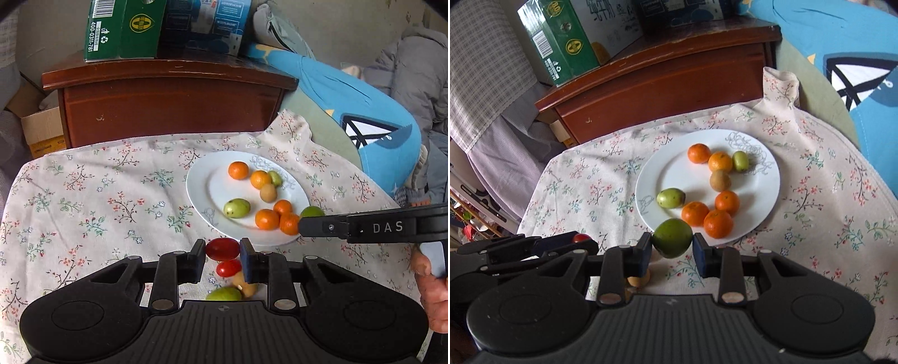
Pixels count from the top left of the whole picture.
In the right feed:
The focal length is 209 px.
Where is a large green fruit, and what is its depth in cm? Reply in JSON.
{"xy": [672, 237], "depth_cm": 13.3}
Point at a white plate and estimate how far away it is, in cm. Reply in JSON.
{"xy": [674, 174], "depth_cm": 31.8}
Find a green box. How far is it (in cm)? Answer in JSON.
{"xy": [559, 42], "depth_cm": 25.7}
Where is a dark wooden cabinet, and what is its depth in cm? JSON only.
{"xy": [663, 75], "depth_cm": 33.1}
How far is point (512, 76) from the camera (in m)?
0.437
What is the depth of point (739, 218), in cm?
23.7
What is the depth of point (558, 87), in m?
0.338
